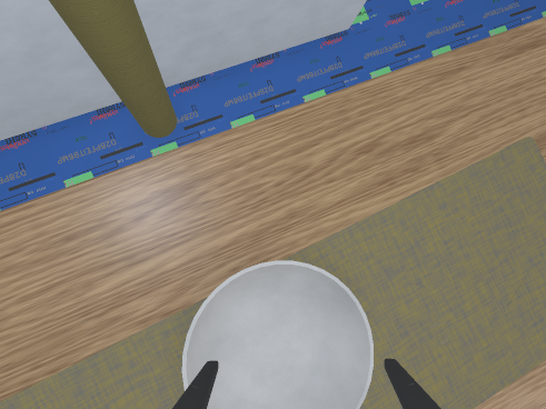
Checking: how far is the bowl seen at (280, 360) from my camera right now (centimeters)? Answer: about 33.7 cm
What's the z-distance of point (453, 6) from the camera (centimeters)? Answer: about 114.8 cm
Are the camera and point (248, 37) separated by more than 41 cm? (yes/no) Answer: yes
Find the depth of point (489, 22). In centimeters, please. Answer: about 116.1 cm
